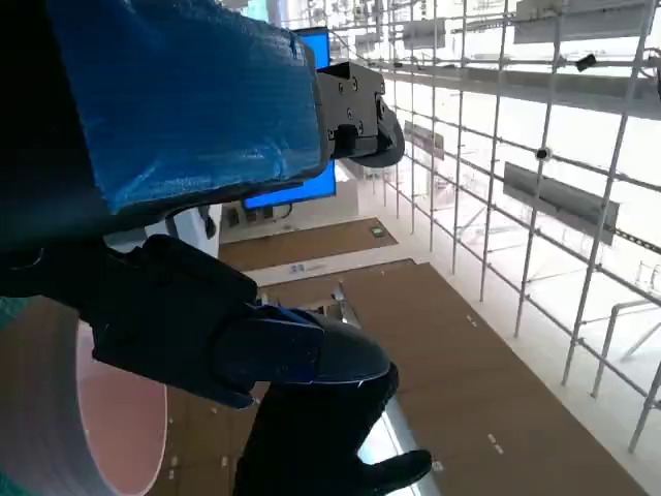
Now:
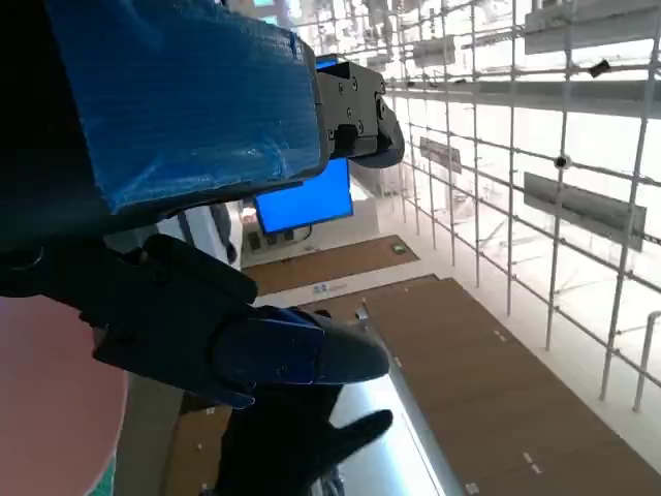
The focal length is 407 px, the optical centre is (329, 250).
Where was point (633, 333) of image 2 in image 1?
[597, 323]
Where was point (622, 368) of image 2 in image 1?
[584, 356]
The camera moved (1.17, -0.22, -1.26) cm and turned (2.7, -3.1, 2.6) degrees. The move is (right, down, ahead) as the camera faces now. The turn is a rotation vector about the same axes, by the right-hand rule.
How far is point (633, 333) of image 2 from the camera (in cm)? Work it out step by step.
In image 1: (597, 323)
Lens distortion: small
Corrected for the turn = (597, 323) rotated by (-2.7, 3.1, -2.6) degrees = (636, 333)
Shift in x = 636 - 633 = 3 px, too small to triangulate
Depth ≈ 251.5 cm
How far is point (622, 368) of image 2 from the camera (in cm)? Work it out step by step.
In image 1: (584, 356)
Lens distortion: small
Corrected for the turn = (584, 356) rotated by (-2.7, 3.1, -2.6) degrees = (625, 368)
Shift in x = 625 - 622 = 3 px, too small to triangulate
Depth ≈ 251.0 cm
